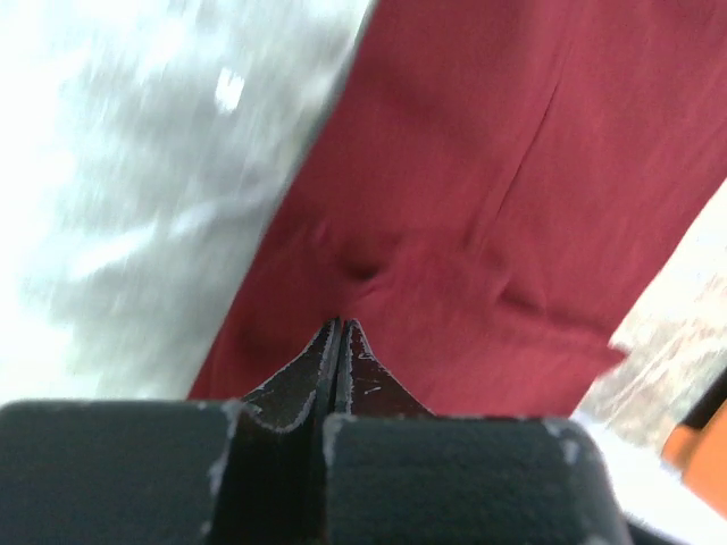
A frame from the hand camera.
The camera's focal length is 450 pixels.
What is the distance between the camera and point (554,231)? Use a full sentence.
The range from the camera to point (554,231) is 20.8cm.
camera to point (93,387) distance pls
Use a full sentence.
Point (93,387) lies at roughly 14.2cm from the camera.
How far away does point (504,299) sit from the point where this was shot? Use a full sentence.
From the lens, point (504,299) is about 20.6cm away.
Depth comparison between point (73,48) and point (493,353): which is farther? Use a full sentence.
From the camera's viewpoint, the farther of point (73,48) and point (493,353) is point (493,353).
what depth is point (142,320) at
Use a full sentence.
From the lens, point (142,320) is about 14.0cm away.
